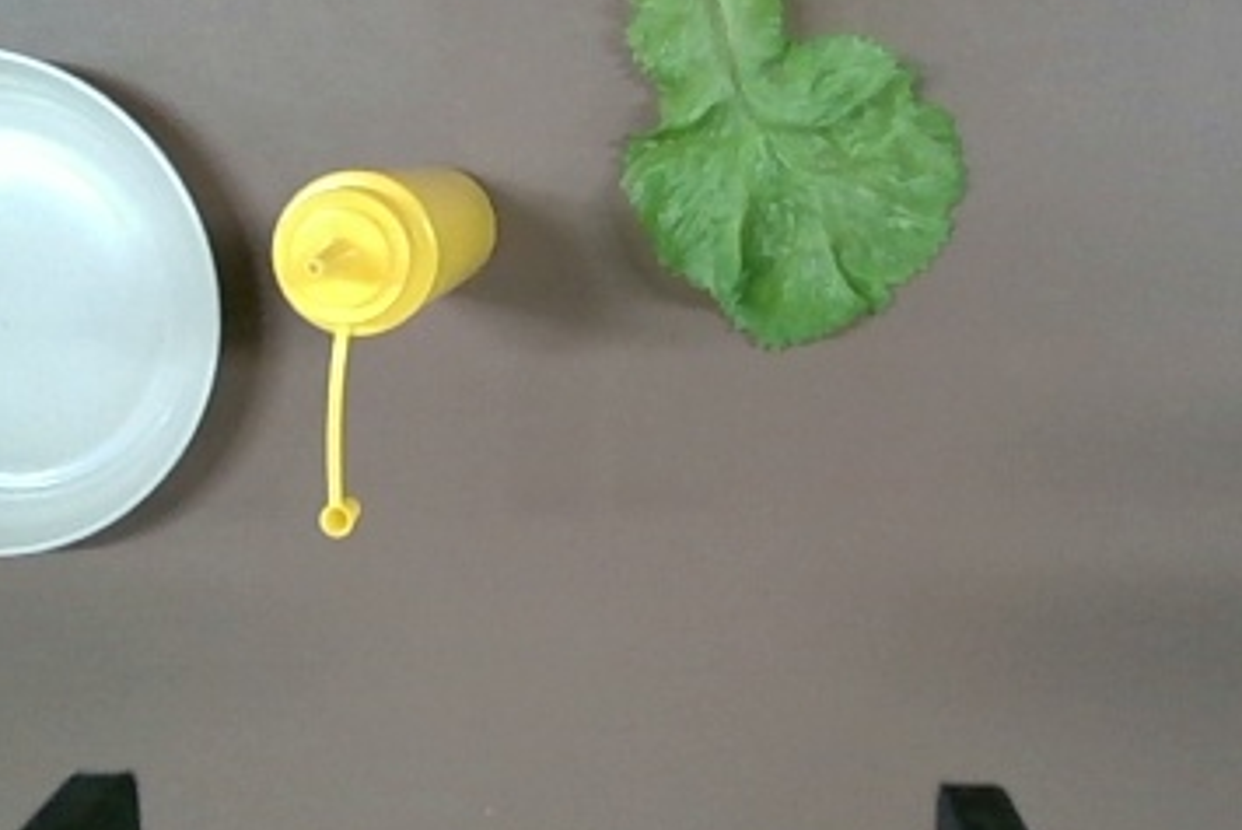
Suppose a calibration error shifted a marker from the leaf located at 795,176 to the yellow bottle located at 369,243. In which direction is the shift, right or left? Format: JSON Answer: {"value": "left"}
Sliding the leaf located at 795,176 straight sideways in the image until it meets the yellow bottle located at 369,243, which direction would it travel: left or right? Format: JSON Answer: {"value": "left"}
